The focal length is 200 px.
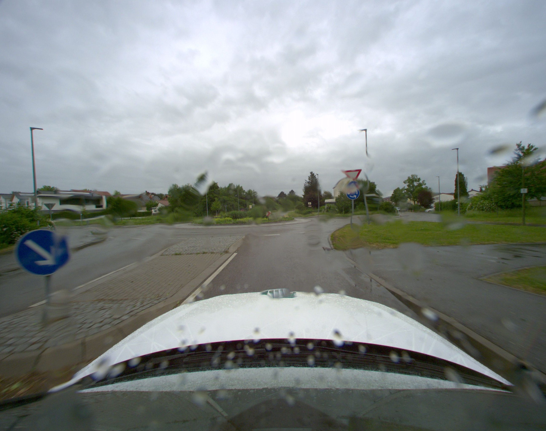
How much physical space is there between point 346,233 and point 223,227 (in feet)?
37.8

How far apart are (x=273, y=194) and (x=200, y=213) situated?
41.1 metres

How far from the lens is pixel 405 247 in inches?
316

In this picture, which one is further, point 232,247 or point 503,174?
point 503,174

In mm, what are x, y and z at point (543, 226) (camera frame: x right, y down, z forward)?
(16934, 771, 12982)

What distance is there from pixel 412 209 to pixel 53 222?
88647 millimetres

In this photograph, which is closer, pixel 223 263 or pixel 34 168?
pixel 223 263

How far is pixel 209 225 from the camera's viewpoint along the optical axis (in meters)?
21.0

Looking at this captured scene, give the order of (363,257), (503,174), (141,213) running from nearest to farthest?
(363,257) < (503,174) < (141,213)

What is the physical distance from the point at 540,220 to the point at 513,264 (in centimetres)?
1861

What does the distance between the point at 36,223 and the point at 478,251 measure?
22694 mm

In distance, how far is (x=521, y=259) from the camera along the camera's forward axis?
574 cm

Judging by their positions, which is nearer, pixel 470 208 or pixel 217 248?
pixel 217 248

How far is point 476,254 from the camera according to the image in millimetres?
6546

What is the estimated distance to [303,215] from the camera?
140 ft

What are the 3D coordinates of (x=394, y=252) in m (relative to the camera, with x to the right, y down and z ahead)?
(4.17, 1.35, 7.27)

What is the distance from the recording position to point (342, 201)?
39.7 m

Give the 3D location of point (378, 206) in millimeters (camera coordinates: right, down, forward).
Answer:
(19993, -1570, 40217)

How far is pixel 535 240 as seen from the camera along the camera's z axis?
341 inches

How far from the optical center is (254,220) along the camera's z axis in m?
21.6

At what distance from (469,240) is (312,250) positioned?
682 cm

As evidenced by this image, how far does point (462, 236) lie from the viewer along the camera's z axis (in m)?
9.49

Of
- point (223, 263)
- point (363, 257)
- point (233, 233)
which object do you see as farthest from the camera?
point (233, 233)
